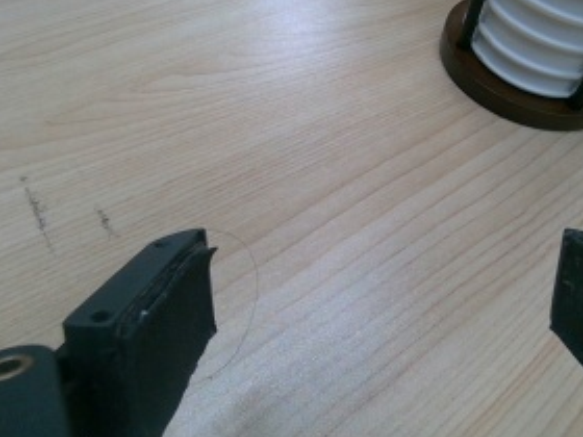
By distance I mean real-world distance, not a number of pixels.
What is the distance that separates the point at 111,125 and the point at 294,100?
0.085 metres

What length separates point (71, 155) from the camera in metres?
0.204

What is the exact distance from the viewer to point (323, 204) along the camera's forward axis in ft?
0.625

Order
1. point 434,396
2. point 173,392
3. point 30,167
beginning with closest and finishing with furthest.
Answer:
point 173,392 < point 434,396 < point 30,167

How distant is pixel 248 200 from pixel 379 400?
0.307 feet

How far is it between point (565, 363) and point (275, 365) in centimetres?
10.4

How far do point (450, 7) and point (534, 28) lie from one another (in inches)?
3.61

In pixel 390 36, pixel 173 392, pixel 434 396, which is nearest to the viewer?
pixel 173 392

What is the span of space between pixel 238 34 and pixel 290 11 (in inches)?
1.46

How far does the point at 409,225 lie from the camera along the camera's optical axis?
0.185 m

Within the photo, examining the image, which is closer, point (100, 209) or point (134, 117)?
point (100, 209)

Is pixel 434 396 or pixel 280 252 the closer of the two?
pixel 434 396

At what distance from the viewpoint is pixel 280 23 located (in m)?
0.259

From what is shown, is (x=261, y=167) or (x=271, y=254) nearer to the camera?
(x=271, y=254)

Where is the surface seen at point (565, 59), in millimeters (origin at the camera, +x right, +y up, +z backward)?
(125, 73, -196)

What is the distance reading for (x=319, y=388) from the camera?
0.149 m

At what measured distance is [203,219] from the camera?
186mm

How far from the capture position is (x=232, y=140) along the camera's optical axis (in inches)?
8.24

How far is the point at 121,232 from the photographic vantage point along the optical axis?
0.183 metres

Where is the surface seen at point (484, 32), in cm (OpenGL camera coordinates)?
(9.5, 9.2, -21.5)

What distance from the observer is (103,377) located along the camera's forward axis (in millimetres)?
67

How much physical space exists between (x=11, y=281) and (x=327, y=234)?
11.7cm

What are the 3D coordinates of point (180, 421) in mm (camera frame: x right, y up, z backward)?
(-35, -64, -144)
